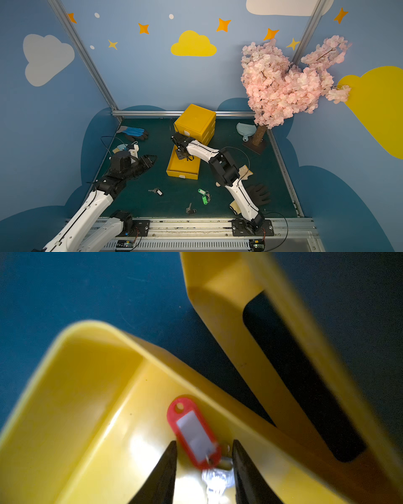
How far in front of the end effector tip, along its axis, is the red-tag keys @ <194, 433>? I need it in inches. Number only.
0.3
Work out how far left or right the red-tag keys @ <194, 433> is from the claw. I need it in inches. Number only. Positive means right.
-0.2
What vertical jog, in the tool frame, puts the fingertips in line with the red-tag keys @ <194, 433>? I need it in inches. Number only. Positive means up.
+0.4
